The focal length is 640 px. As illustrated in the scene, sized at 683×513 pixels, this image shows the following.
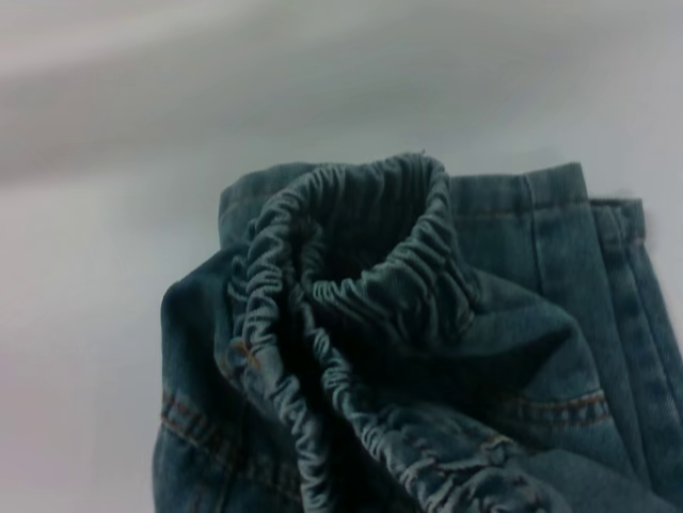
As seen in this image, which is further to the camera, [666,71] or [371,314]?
[666,71]

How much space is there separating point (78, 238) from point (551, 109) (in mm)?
229

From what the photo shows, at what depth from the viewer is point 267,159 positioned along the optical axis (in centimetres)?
30.8

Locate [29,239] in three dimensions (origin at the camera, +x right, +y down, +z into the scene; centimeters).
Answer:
(-14.7, -0.8, 30.1)

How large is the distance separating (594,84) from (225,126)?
17.9 centimetres

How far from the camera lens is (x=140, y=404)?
273 millimetres

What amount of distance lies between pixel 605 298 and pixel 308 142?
0.150 metres

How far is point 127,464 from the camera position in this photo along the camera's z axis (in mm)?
266

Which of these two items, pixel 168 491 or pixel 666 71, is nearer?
pixel 168 491

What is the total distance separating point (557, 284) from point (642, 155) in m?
0.082

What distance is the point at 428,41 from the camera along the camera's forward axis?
326mm

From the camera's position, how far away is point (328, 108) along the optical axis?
0.316 metres

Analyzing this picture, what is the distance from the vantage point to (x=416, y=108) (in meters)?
0.313

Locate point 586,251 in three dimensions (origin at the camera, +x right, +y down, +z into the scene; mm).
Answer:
(99, -3, 271)

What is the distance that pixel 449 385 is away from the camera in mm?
246

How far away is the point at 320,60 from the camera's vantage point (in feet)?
1.067

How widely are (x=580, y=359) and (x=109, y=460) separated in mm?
192

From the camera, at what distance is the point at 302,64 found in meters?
0.325

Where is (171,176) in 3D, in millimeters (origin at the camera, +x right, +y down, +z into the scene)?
(-84, -39, 308)

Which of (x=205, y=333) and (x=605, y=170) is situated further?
(x=605, y=170)

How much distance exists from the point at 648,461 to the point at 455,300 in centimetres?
9.9
